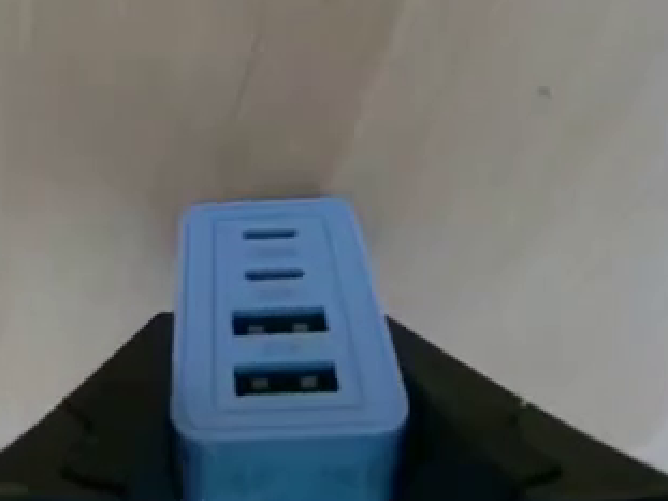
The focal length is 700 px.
Next, the distance between the lavender charger block at column 286, row 362 and the spot at column 383, row 261. In mm, please. about 43 millimeters
Next, the distance between the spot at column 548, row 428 and the spot at column 76, row 132. In mm, please. about 70 millimeters
Next, the distance between the spot at column 76, row 20 and the spot at column 288, row 478. In mm, please. about 62 millimeters
